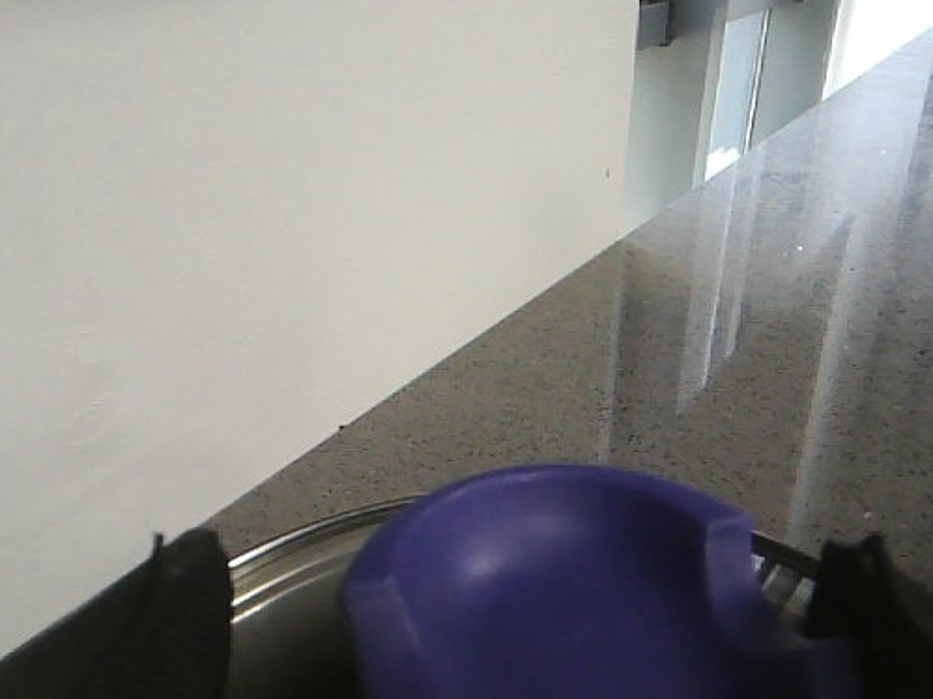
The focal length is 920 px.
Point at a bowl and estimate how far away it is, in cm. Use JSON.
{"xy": [580, 658], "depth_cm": 11.0}
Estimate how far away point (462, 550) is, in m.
0.120
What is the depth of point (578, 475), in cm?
13.0
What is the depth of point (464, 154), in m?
0.520
